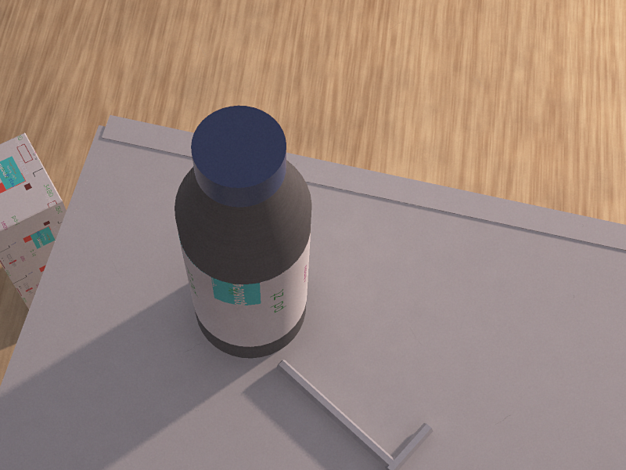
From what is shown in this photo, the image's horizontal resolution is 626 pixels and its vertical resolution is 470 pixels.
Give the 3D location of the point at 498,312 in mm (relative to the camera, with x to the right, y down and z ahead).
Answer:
(81, 34, 441)

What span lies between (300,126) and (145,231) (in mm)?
642

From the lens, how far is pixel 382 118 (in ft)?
3.575

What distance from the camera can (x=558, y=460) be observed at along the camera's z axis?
41.4 cm

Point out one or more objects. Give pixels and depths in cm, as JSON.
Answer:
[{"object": "hex key", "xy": [353, 427], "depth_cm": 41.3}]

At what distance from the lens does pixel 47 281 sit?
0.442 meters

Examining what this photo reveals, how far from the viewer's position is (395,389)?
0.425 m

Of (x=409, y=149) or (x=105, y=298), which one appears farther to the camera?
(x=409, y=149)

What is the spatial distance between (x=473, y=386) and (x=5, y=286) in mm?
677

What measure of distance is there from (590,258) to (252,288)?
0.571ft

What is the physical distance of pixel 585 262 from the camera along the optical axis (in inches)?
17.84

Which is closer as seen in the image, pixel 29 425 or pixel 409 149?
pixel 29 425

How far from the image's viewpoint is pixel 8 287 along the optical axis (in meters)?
0.993

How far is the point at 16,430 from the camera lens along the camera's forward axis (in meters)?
0.413

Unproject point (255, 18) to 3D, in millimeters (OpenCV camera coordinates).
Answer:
(-65, -245, 1143)

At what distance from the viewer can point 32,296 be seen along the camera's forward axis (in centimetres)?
90.3

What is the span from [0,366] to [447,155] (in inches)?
19.71

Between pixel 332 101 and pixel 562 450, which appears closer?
pixel 562 450
